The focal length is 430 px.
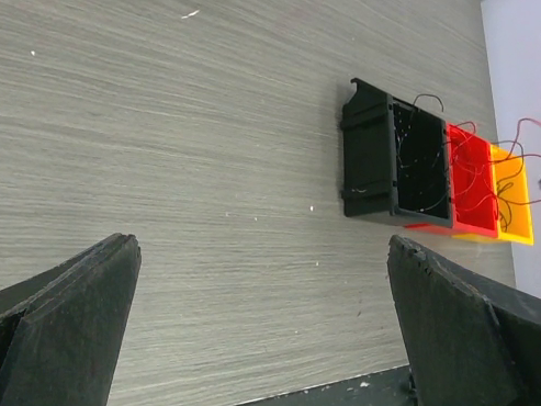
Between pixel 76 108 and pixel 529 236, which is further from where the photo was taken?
pixel 529 236

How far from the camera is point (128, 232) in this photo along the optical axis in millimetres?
354

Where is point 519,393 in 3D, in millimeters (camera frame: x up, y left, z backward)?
(-32, -42, -73)

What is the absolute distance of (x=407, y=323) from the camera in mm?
130

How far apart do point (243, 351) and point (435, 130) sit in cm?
36.3

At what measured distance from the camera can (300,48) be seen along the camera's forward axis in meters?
0.515

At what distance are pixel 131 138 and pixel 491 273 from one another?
0.640 m

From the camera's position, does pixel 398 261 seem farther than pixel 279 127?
No

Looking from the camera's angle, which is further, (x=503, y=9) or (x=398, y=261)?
(x=503, y=9)

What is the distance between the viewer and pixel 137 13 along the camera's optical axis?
0.386m

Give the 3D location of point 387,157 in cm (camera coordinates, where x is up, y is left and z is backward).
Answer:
(5.0, -12.8, -46.7)

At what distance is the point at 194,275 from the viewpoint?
385 millimetres

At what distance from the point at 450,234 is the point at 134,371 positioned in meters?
0.475

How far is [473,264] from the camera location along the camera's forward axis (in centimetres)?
69.8

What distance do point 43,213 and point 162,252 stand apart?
99 millimetres

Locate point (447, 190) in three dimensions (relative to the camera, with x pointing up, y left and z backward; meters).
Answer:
(0.016, -0.216, -0.524)

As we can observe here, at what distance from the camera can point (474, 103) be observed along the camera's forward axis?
2.590ft

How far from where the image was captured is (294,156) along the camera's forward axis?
1.581ft

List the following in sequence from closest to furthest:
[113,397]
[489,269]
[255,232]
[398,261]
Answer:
[398,261]
[113,397]
[255,232]
[489,269]

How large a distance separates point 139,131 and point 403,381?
1.419 feet

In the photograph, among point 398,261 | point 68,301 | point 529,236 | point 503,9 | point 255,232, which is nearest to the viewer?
point 68,301

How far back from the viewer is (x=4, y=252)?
0.974ft

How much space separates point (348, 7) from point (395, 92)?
139 mm
